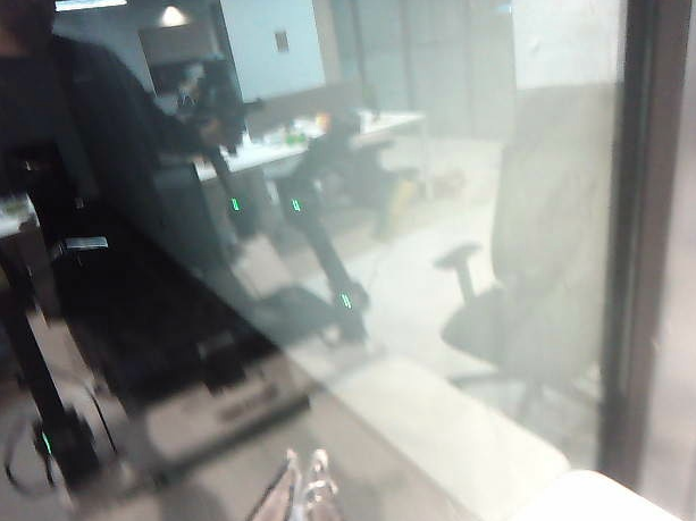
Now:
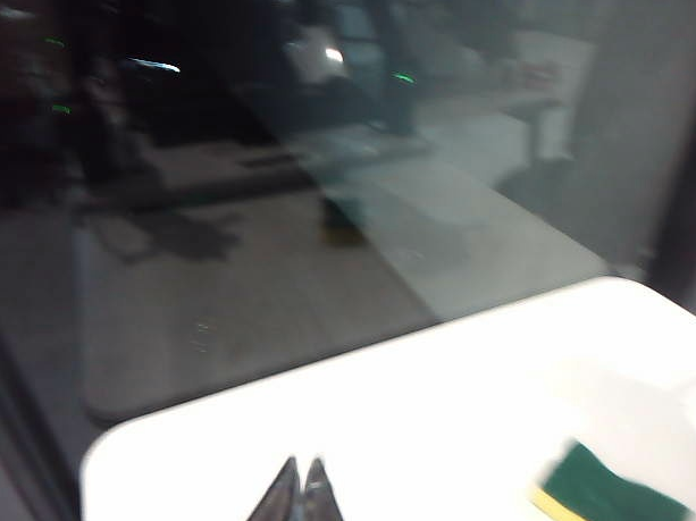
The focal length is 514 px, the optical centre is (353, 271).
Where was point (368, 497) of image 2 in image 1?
out of view
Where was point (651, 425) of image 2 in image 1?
out of view
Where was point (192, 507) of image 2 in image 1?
out of view
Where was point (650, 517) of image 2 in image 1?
out of view
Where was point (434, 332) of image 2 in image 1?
out of view
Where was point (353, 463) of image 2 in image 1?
out of view
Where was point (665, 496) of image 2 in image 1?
out of view
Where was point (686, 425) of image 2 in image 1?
out of view
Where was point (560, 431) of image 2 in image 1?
out of view
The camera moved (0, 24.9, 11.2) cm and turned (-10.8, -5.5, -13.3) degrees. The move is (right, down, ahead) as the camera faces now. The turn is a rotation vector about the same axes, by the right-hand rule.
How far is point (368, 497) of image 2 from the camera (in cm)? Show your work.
Match in image 1: out of view, so can't triangulate
Depth by eye ≈ 44.5 cm
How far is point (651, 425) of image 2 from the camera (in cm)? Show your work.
Match in image 1: out of view, so can't triangulate
Depth by eye ≈ 51.2 cm
